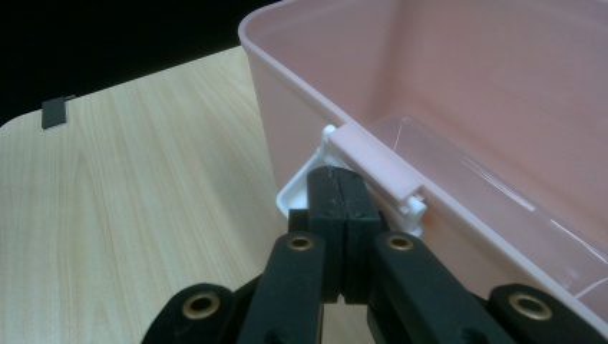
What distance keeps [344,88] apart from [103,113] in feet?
0.783

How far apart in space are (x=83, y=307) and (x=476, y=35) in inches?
12.20

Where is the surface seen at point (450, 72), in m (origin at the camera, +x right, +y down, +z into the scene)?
(0.113, -0.076, 0.237)

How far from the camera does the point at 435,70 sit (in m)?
0.246

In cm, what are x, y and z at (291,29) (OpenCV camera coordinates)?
(-0.7, -8.3, 18.2)

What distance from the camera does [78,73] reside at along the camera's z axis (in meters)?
0.349

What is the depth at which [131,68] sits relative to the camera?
377 mm

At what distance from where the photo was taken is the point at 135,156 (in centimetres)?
26.8

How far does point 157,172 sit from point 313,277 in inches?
9.21

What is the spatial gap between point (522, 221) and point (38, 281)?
1.077 feet

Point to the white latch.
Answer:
(301, 188)

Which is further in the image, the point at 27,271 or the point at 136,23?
the point at 136,23

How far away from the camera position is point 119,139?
282 mm

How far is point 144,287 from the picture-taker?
0.198 metres

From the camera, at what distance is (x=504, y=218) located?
0.216 m

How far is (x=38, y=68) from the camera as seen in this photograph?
339 millimetres

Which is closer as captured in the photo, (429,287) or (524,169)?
(429,287)

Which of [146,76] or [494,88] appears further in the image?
[146,76]
